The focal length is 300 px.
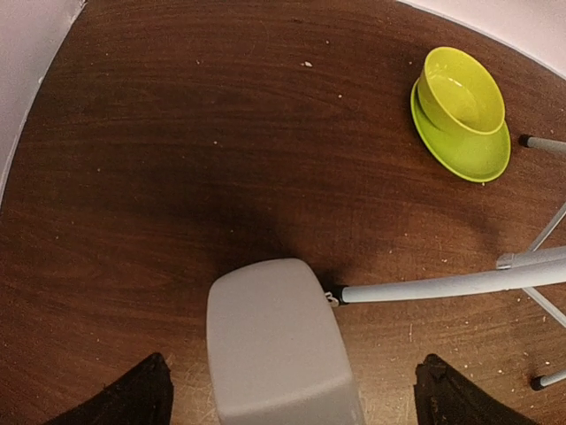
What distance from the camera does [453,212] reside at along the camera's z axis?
0.295 m

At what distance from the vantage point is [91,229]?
0.839ft

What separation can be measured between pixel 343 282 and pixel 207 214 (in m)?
0.142

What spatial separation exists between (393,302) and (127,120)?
337 millimetres

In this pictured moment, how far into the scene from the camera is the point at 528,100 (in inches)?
13.74

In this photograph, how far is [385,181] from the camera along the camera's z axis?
0.962 ft

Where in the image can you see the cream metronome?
[279,341]

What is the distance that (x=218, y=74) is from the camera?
0.299 meters

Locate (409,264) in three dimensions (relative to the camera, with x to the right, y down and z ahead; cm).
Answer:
(11.9, 4.3, 28.0)

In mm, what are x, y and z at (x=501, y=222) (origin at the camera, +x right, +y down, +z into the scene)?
(257, 1, 301)

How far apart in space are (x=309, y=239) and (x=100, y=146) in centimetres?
24.4

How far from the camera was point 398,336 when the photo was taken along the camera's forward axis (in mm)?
266

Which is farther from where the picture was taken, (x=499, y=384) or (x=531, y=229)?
(x=531, y=229)

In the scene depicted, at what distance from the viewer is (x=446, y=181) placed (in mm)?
301

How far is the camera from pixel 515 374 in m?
0.269

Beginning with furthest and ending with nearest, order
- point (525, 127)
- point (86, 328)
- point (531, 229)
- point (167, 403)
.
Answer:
1. point (525, 127)
2. point (531, 229)
3. point (86, 328)
4. point (167, 403)

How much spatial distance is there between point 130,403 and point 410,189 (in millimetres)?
299

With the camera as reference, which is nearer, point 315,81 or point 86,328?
point 86,328
